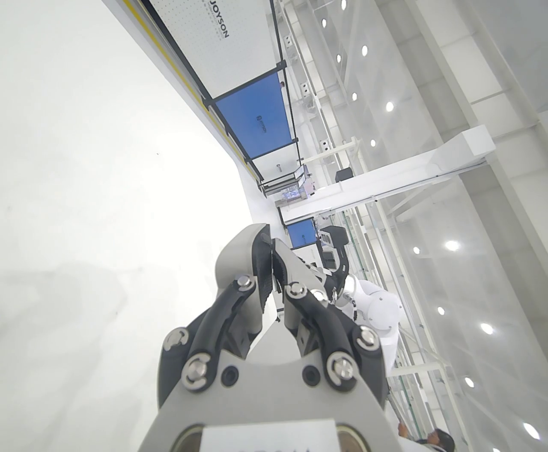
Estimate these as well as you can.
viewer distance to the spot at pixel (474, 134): 2.66 m
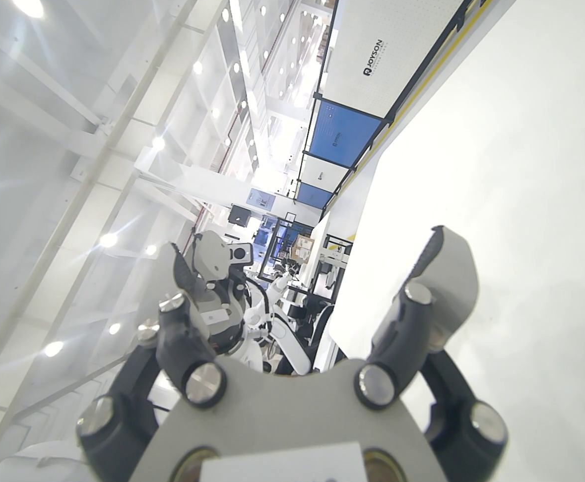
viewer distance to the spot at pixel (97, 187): 4.59 m
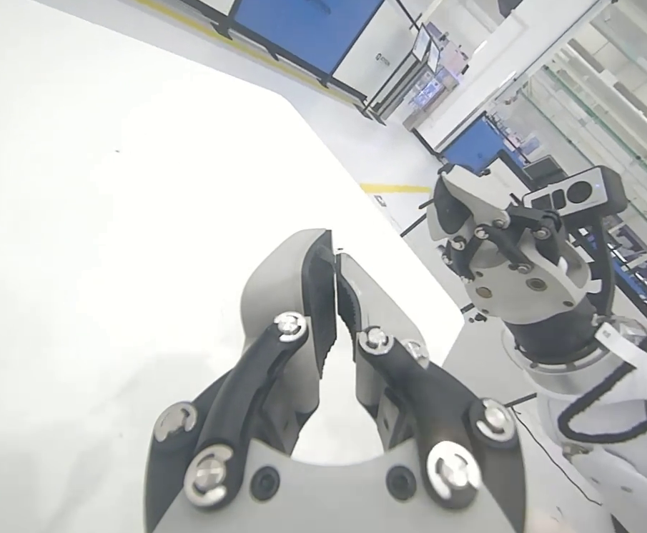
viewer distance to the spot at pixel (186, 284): 0.26 m
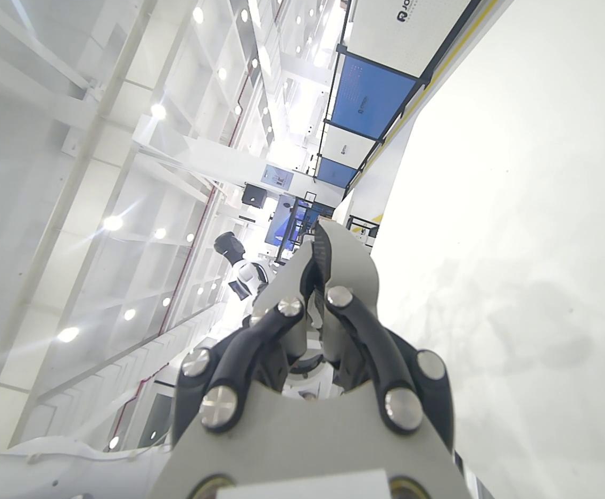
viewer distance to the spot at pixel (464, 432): 0.20 m
